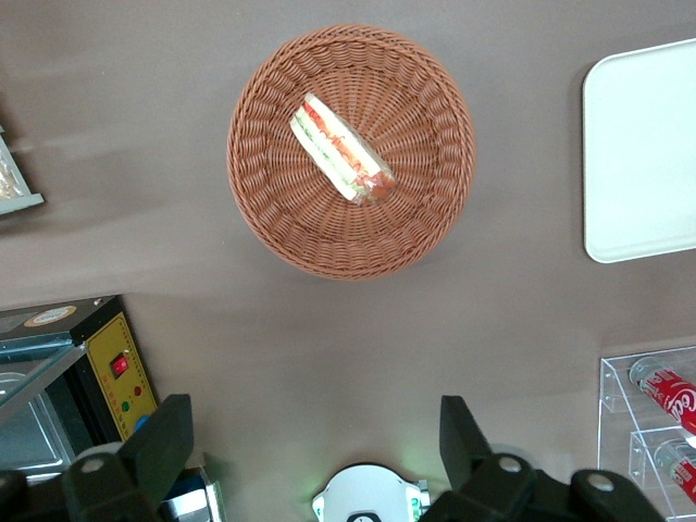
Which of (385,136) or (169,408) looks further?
(385,136)

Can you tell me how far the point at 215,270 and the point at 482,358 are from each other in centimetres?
41.8

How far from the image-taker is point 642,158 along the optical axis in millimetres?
544

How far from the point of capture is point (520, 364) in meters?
0.647

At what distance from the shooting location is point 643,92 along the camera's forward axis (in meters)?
0.519

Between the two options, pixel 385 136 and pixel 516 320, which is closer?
pixel 385 136

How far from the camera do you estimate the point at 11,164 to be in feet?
1.722

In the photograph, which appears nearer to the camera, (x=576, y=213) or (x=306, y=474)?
(x=576, y=213)

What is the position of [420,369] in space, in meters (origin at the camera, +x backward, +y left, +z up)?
(-0.651, -0.107, -0.158)

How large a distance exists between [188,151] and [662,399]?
71.9 centimetres

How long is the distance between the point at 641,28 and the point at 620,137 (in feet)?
0.402

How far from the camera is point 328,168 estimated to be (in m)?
0.453

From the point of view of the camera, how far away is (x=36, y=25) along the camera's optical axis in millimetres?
504

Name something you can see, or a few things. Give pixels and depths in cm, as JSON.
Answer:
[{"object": "sandwich", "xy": [343, 152], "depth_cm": 44.6}, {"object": "cream tray", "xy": [642, 152], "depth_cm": 54.2}, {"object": "yellow control panel", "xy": [114, 375], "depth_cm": 57.0}, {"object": "round reddish-brown wicker basket", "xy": [273, 218], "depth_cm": 54.6}]

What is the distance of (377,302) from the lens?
615 millimetres

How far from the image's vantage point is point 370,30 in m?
0.451

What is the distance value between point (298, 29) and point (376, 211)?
23.9cm

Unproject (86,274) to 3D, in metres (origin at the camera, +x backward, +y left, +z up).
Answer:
(-0.606, 0.382, -0.011)
